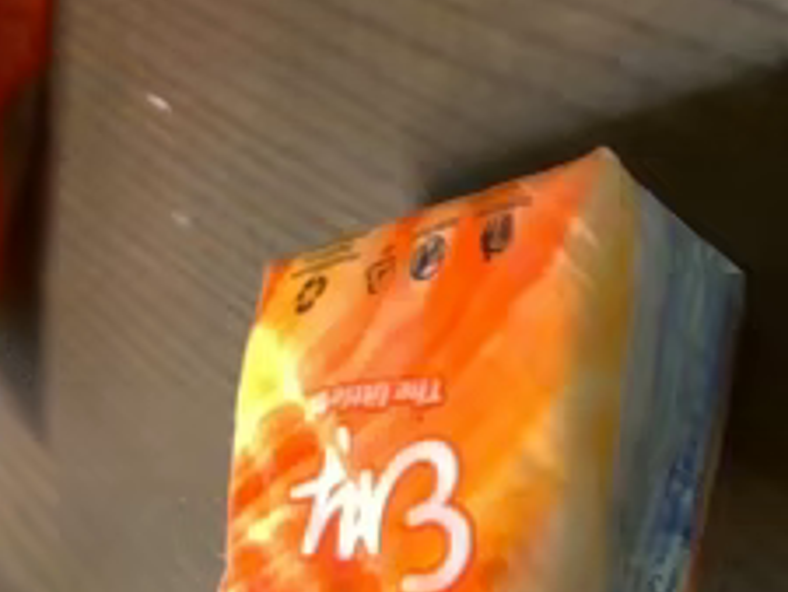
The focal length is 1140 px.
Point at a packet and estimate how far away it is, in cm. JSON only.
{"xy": [481, 401], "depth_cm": 9.0}
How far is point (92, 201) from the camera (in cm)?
19.4
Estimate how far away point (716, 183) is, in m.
0.110
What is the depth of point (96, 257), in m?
0.198
